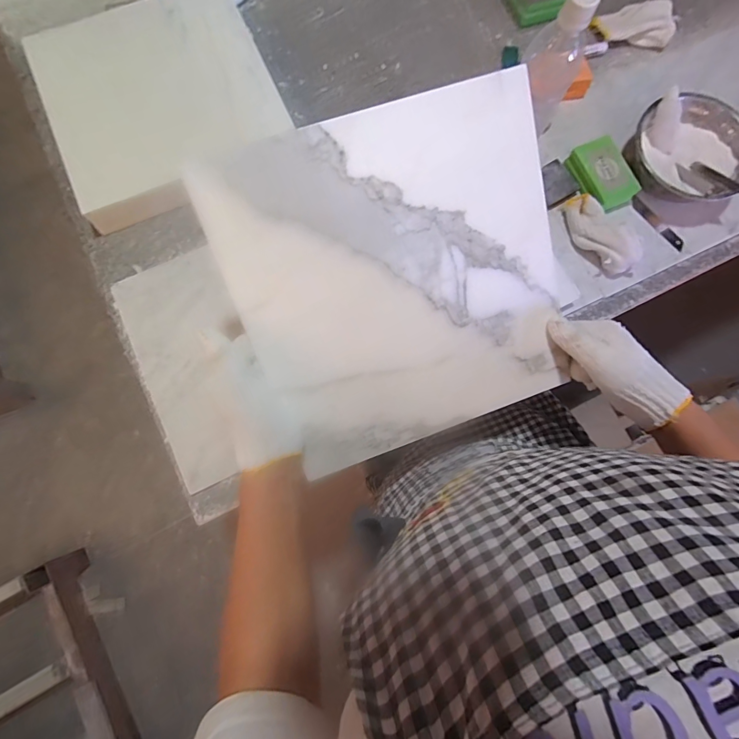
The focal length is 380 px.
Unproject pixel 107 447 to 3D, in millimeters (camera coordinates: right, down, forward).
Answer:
(-861, 256, 1254)

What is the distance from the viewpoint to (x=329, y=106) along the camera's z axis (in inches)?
23.05

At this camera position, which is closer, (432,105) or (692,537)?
(692,537)

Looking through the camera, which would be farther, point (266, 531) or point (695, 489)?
point (266, 531)

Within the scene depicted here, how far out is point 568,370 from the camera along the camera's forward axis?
416 millimetres

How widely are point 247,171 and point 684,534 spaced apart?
0.36m

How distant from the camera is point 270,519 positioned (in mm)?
310

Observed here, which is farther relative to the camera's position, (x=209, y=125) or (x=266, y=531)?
(x=209, y=125)

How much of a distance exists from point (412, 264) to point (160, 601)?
130.7 cm

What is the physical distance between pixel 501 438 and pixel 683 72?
0.65m

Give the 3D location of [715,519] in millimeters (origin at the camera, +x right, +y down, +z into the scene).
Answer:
(168, 73, 186)

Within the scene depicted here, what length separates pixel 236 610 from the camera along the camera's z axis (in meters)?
0.29

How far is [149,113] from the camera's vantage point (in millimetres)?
520

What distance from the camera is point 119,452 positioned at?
1.26 meters

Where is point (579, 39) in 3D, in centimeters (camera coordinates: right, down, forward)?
(21.9, -34.4, 39.9)

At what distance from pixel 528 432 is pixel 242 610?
400 mm

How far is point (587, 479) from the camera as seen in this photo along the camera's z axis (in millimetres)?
229

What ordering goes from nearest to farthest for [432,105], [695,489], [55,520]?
[695,489], [432,105], [55,520]

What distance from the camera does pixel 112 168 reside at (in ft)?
1.64

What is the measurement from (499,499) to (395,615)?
0.09 metres

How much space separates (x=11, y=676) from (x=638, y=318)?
7.715 ft

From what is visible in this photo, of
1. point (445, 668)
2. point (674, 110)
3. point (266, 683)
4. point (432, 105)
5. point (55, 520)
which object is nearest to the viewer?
point (445, 668)

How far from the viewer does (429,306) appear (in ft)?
1.20
